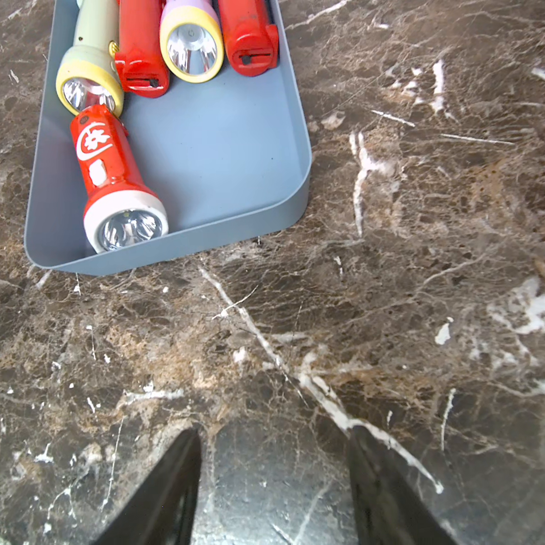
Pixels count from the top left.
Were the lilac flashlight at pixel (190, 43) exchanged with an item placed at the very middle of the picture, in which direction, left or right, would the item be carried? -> left
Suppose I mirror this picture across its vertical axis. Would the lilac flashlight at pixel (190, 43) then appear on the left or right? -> right
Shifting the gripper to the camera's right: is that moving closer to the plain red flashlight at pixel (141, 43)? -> no
